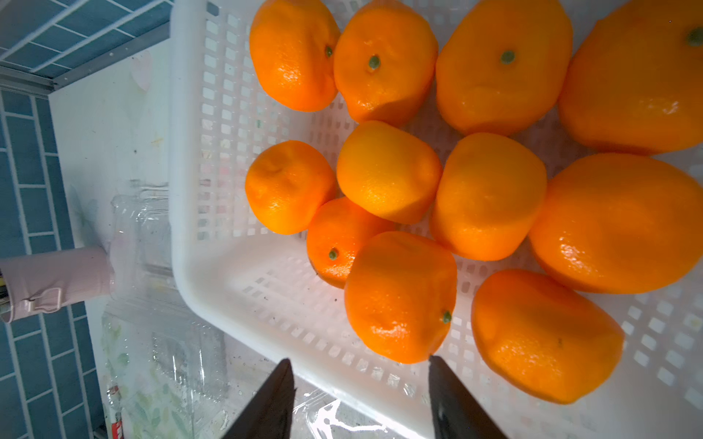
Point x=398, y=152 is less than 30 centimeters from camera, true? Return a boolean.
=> true
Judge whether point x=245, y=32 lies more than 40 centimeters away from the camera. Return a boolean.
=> false
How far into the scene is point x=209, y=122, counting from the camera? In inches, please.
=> 7.5 inches
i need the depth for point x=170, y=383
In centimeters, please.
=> 43.2 centimeters
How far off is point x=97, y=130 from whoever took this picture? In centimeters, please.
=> 44.2 centimeters
